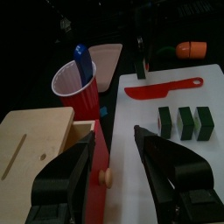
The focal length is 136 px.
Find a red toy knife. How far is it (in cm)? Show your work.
Position in the image: (162, 87)
Opposite edges: (127, 95), (203, 83)
Size in the image = √((203 - 127)² + (95 - 83)²) = 77 px
Physical size ≈ 17.9 cm
Distance from the camera = focal length · physical size / size in the image = 136 · 17.9 / 77 = 31.6 cm
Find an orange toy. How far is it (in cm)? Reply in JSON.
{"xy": [190, 48], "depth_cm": 35.9}
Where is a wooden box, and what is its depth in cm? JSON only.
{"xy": [35, 144], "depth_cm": 20.1}
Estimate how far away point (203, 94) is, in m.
0.300
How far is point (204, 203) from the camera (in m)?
0.067
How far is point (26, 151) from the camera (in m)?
0.198
